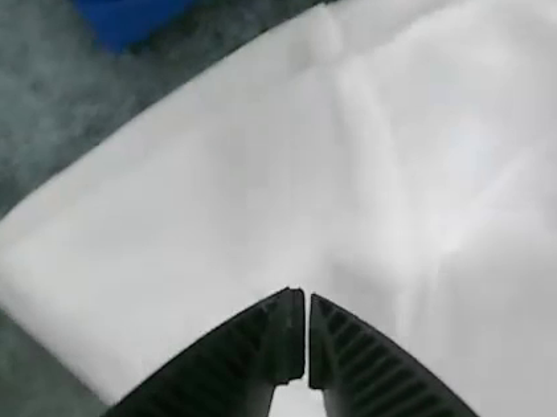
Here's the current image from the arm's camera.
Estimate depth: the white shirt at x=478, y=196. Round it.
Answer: 14 cm, roughly.
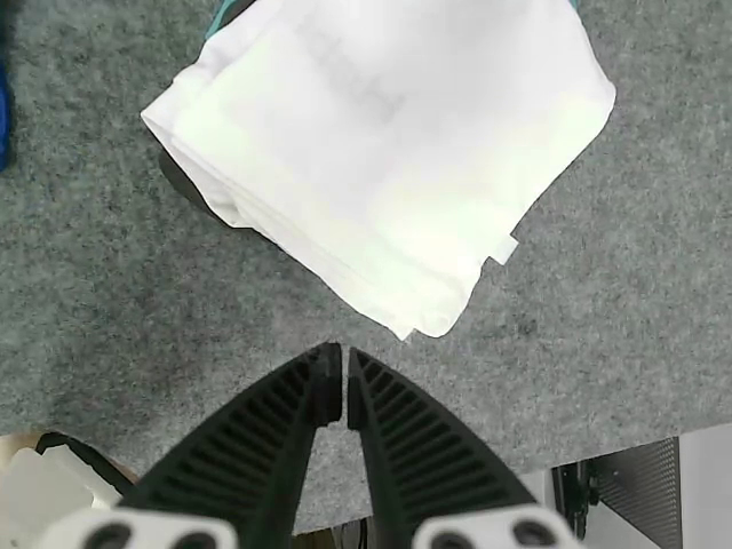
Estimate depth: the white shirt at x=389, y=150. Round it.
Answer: 21 cm, roughly.
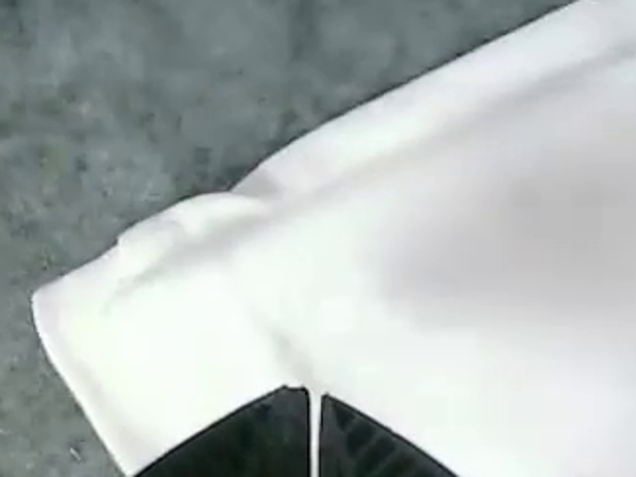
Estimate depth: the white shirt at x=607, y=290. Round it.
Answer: 16 cm, roughly.
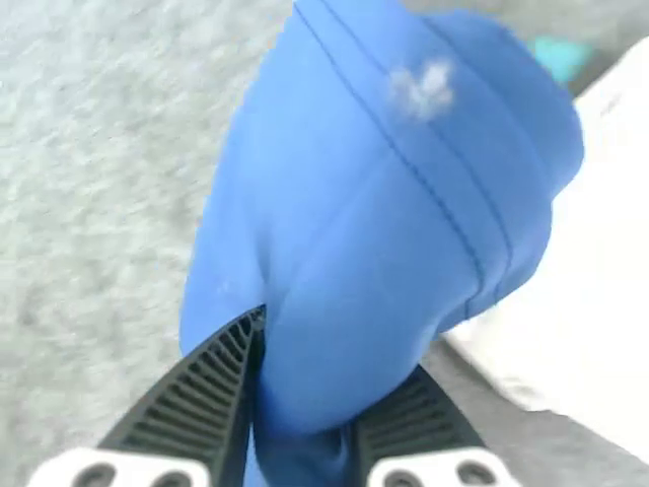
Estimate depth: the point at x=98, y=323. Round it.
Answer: 27 cm, roughly.
